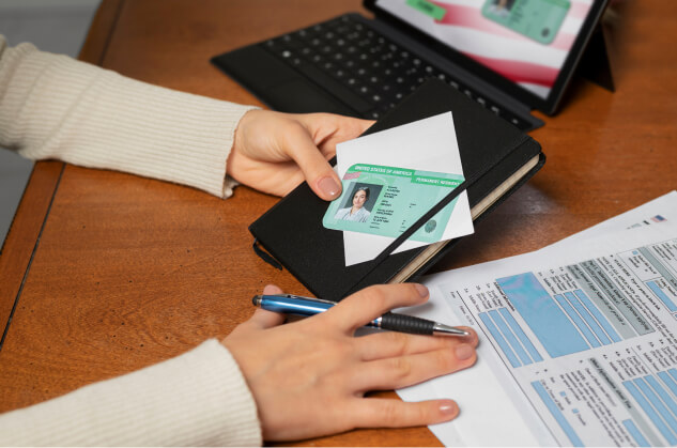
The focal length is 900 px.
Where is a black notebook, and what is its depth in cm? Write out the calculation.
Position in the image: (482, 185)
Edges: (286, 266), (517, 129)
Apparent size = √((517 − 286)² + (266 − 129)²) = 269 px
Real size ≈ 17.8 cm
Distance = focal length × real size ÷ apparent size = 900 × 17.8 ÷ 269 = 59.6 cm
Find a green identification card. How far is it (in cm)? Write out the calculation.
Position in the image: (391, 201)
Edges: (329, 204), (455, 200)
Apparent size = √((455 − 329)² + (204 − 200)²) = 126 px
Real size ≈ 8.3 cm
Distance = focal length × real size ÷ apparent size = 900 × 8.3 ÷ 126 = 59.3 cm
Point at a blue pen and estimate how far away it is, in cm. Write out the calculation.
Position in the image: (378, 322)
Edges: (251, 298), (467, 335)
Apparent size = √((467 − 251)² + (335 − 298)²) = 219 px
Real size ≈ 13.7 cm
Distance = focal length × real size ÷ apparent size = 900 × 13.7 ÷ 219 = 56.3 cm
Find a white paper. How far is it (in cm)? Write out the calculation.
Position in the image: (410, 155)
Edges: (356, 263), (442, 113)
Apparent size = √((442 − 356)² + (263 − 113)²) = 173 px
Real size ≈ 11.9 cm
Distance = focal length × real size ÷ apparent size = 900 × 11.9 ÷ 173 = 61.9 cm
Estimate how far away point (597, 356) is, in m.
0.549
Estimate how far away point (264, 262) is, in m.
0.628
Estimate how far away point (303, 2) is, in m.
0.906
